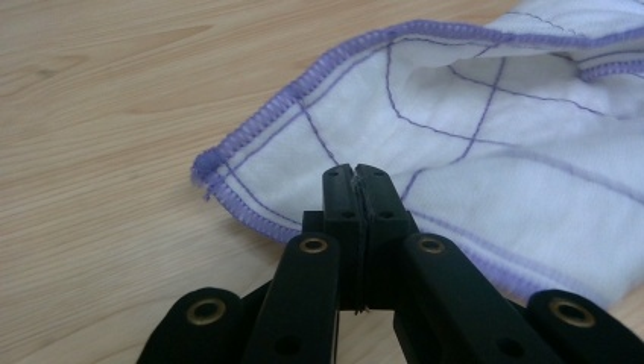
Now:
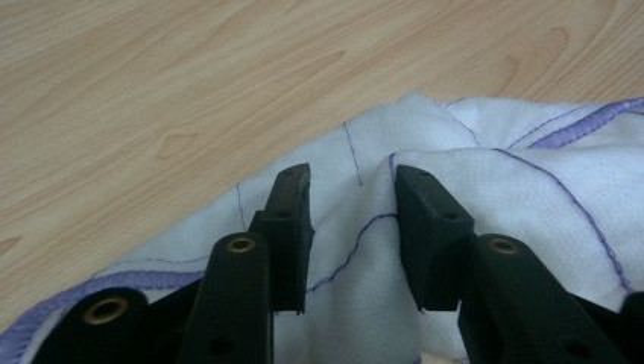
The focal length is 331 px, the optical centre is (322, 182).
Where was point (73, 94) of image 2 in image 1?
out of view
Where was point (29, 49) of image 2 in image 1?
out of view
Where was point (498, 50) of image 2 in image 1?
out of view
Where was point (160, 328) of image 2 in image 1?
on the gripper
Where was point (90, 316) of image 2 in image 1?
on the gripper
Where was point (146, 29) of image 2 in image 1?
out of view
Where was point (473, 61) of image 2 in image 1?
out of view
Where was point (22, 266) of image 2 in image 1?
[212, 40]
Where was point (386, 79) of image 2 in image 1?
out of view
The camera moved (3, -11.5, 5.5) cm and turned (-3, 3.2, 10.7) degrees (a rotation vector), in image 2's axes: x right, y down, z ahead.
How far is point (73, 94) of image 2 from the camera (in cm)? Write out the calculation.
In image 1: out of view, so can't triangulate
Depth by eye ≈ 17.3 cm
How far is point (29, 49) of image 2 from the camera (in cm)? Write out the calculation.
In image 1: out of view, so can't triangulate
Depth by eye ≈ 18.8 cm
